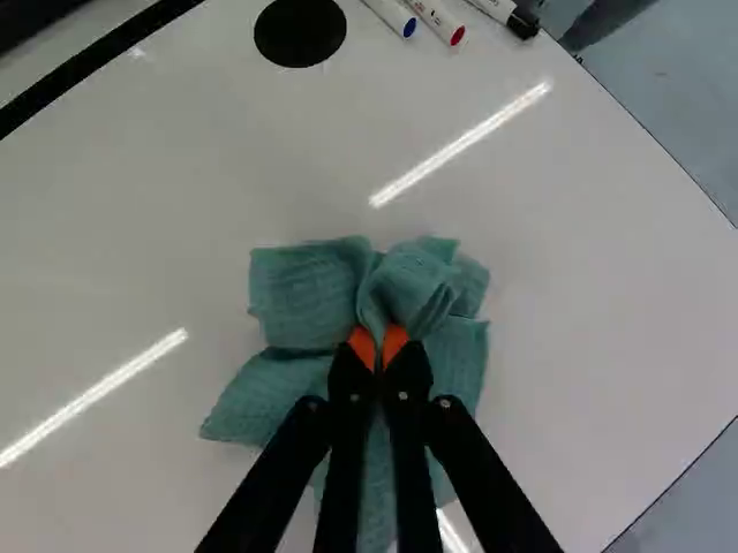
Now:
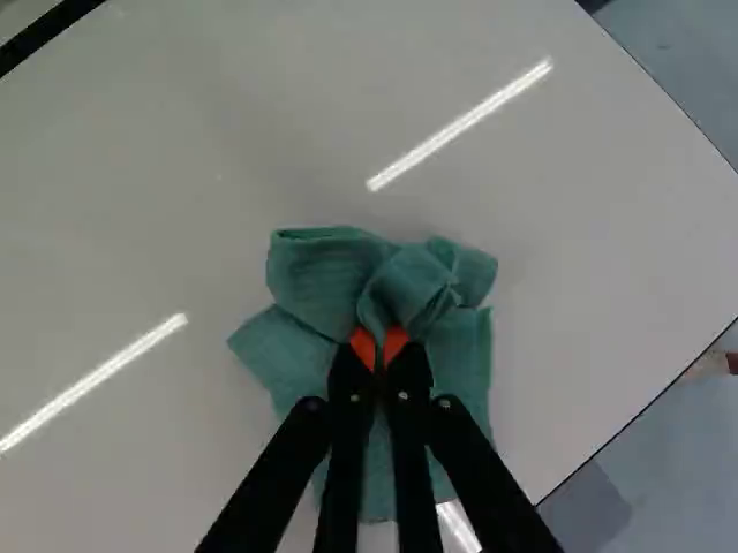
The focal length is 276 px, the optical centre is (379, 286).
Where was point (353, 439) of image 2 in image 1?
on the gripper
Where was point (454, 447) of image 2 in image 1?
on the gripper
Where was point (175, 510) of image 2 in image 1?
out of view
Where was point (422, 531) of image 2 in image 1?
on the gripper
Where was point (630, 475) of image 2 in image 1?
hidden
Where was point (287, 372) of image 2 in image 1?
hidden
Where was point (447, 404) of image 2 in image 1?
on the gripper
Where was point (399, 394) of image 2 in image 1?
on the gripper
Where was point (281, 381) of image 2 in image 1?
hidden
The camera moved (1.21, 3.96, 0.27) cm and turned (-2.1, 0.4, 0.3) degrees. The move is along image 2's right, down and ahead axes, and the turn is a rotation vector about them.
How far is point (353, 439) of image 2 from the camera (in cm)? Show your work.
Match in image 1: it moves with the camera, so can't triangulate
Depth ≈ 10.8 cm
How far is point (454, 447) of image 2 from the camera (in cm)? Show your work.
Match in image 1: it moves with the camera, so can't triangulate
Depth ≈ 10.6 cm
